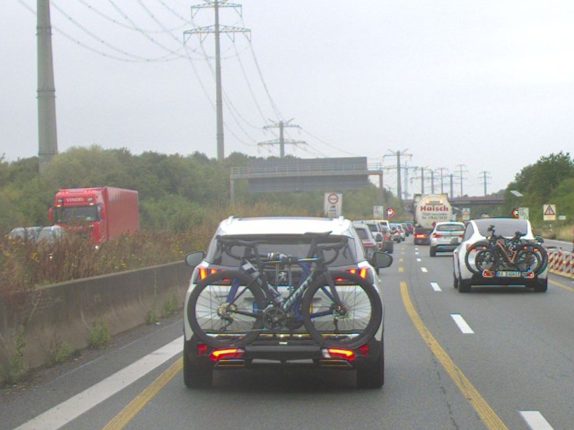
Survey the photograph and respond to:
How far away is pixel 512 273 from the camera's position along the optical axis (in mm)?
42979

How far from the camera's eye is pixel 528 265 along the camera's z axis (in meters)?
44.0

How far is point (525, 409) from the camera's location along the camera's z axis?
17.0 meters

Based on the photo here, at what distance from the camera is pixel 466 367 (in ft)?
71.9

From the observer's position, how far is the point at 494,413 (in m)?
16.7

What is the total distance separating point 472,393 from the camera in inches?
733

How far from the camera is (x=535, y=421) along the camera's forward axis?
16.0m

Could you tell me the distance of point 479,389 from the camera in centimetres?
1907

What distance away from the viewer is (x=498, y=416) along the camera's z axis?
53.9 ft
